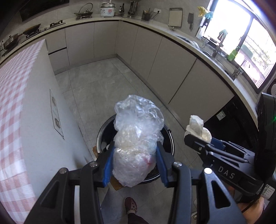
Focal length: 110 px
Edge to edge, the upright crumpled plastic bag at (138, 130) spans 1.7 inches.
